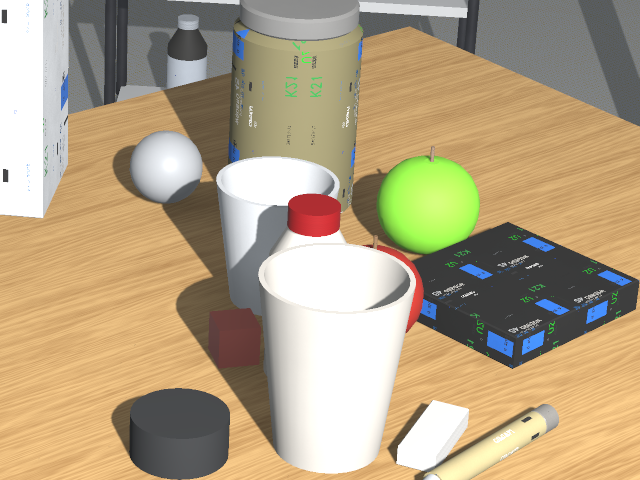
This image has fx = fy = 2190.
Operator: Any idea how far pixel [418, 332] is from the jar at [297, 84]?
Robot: About 0.19 metres
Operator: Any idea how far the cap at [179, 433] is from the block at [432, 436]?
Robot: About 0.14 metres
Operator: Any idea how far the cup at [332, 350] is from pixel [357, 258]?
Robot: About 0.08 metres
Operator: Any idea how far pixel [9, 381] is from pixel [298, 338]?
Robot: About 0.20 metres
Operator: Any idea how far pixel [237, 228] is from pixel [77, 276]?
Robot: About 0.12 metres
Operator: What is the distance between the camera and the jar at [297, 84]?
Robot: About 1.41 metres
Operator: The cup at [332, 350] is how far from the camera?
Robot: About 1.14 metres
